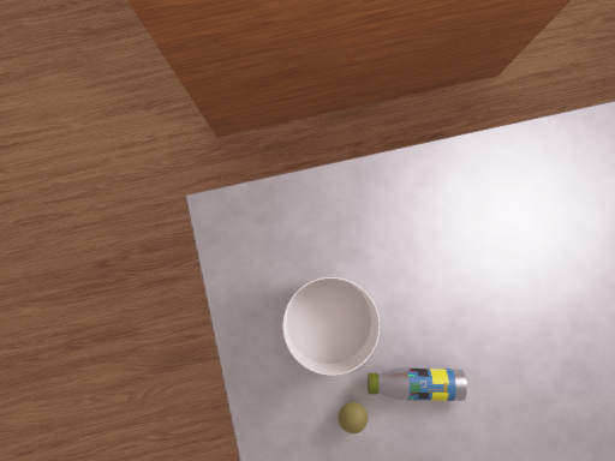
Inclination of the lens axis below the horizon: 85°
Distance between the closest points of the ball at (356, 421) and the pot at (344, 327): 5 cm
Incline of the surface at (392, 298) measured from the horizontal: 0°
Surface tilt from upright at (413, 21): 0°
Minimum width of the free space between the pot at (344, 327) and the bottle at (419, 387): 3 cm
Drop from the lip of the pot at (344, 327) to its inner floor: 8 cm
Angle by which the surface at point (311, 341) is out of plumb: 90°
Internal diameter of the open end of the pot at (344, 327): 13 cm
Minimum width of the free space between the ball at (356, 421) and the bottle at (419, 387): 2 cm
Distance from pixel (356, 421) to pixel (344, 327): 13 cm
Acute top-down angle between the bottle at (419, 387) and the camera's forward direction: 89°
